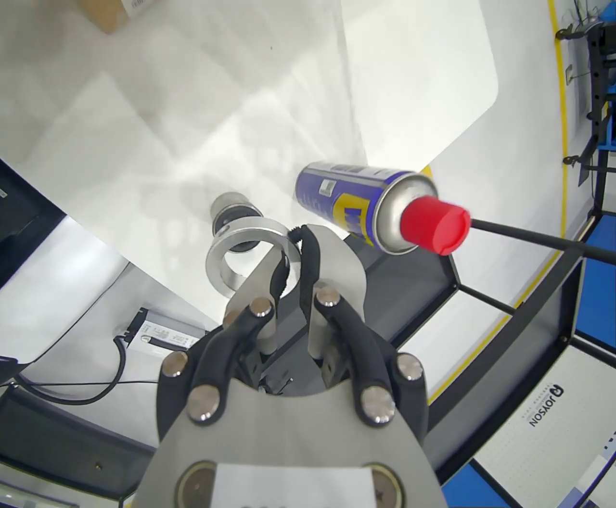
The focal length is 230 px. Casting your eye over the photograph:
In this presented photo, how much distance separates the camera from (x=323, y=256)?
10.3 cm

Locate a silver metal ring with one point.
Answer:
(240, 254)

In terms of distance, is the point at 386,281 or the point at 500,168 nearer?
the point at 386,281

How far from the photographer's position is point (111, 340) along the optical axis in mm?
845

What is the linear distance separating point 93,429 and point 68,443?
0.107m

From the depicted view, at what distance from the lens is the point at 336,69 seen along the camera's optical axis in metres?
0.259

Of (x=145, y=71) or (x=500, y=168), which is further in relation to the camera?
(x=500, y=168)

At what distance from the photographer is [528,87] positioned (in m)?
1.247

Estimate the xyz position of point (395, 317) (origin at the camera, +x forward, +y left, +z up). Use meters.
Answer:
(0.781, -0.340, -0.247)

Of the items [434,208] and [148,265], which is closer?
[434,208]

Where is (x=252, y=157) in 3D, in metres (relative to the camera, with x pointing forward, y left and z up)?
(0.263, 0.052, 0.102)

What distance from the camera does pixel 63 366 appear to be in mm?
800

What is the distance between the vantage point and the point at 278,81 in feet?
0.802

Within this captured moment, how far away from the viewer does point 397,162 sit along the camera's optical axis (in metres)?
0.330

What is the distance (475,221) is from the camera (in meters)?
0.579

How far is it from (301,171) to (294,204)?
41mm

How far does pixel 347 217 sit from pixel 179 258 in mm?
207

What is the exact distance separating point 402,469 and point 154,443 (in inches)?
61.97

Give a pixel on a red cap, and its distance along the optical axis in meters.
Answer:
(435, 224), 0.134 meters
